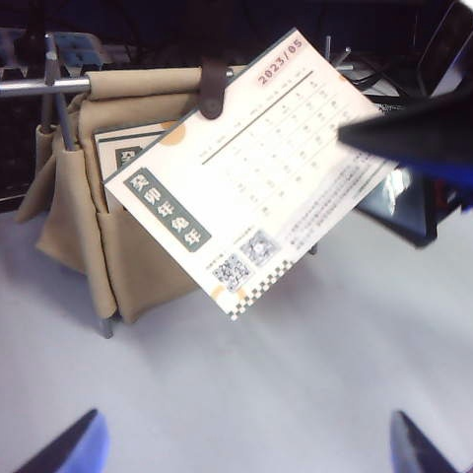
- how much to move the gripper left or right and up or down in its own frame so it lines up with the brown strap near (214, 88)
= left by 1.3in, up by 1.2in
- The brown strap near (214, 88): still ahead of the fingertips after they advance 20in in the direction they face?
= no
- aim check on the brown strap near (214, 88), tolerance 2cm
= no
